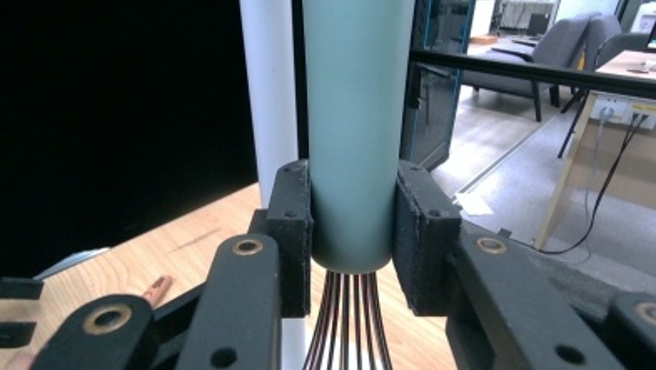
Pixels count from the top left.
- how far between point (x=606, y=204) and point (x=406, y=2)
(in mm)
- 2241 millimeters
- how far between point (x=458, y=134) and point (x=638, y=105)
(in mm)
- 1523 millimeters
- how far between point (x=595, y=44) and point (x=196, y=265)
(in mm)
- 3073 millimeters
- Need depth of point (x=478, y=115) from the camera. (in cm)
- 298.4 centimeters
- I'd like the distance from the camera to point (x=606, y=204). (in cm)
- 182.4 centimeters
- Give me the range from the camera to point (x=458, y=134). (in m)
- 2.633 meters
